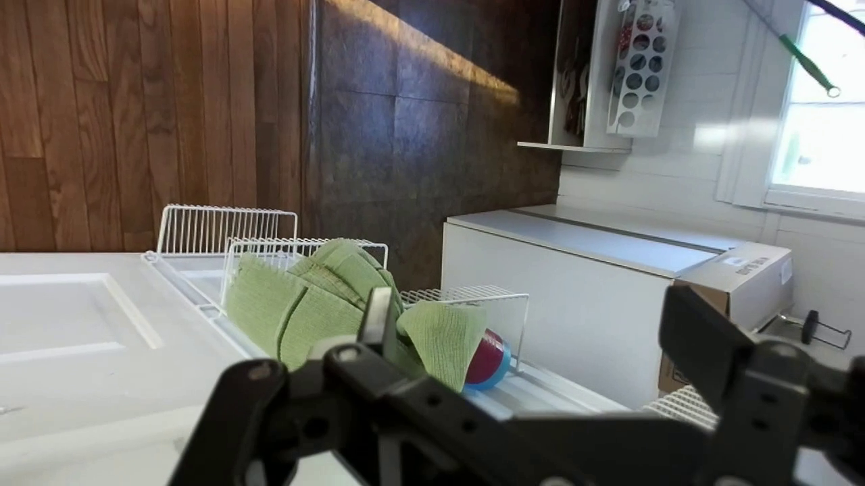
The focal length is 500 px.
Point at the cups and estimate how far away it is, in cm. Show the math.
Pixel: (488, 357)
Edge pixels: (477, 390), (502, 339)
Apparent size = sqrt((502 - 477)**2 + (390 - 339)**2) = 57 px
Physical size ~ 7.2 cm
Distance = focal length * physical size / apparent size = 500 * 7.2 / 57 = 63.2 cm
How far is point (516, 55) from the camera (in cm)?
168.6
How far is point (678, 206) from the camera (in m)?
1.657
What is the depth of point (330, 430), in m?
0.115
